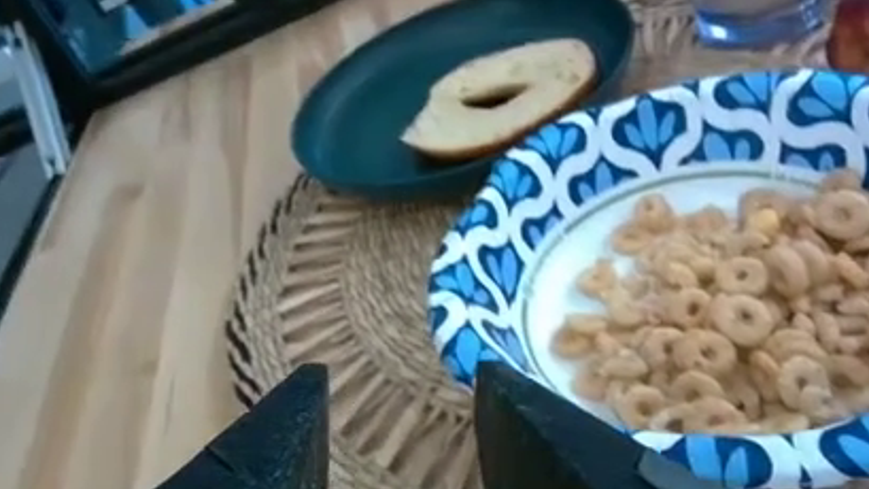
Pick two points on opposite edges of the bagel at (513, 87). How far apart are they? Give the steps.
True span ≈ 10.5 cm
Opposite edges: (414, 148), (585, 45)
Span in the image = √((585 - 414)² + (148 - 45)²) = 200 px
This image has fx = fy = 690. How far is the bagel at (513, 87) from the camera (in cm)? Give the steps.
Distance = focal length · true span / span in the image = 690 · 10.5 / 200 = 36.2 cm
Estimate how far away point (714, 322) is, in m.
0.221
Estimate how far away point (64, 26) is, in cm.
66.1
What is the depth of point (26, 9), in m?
0.624
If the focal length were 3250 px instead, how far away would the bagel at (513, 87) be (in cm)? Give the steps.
Distance = focal length · true span / span in the image = 3250 · 10.5 / 200 = 170.6 cm
